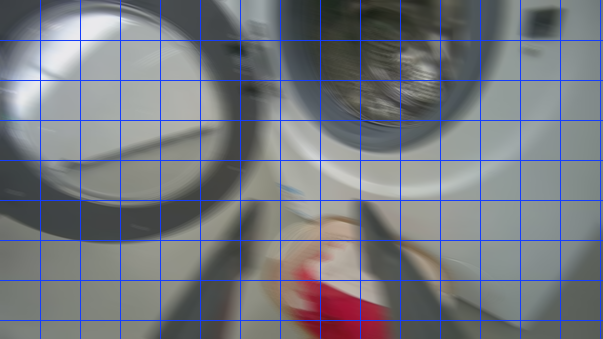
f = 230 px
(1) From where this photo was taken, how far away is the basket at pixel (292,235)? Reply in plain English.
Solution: Around 49.9 centimetres.
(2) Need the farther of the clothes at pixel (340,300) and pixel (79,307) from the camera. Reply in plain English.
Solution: Pixel (79,307) is farther.
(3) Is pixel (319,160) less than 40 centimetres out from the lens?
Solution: No.
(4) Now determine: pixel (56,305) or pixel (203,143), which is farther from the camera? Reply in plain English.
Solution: Pixel (56,305) sits farther back.
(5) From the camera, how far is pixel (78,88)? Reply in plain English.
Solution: It's 33.7 centimetres away.
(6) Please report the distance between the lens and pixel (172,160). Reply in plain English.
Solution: Maybe 44.0 centimetres.
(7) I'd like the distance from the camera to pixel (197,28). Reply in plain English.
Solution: Around 37.5 centimetres.
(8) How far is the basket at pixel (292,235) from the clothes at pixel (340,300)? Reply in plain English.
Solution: That's roughly 16.2 centimetres.
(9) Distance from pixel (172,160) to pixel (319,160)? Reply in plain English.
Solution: Around 28.9 centimetres.
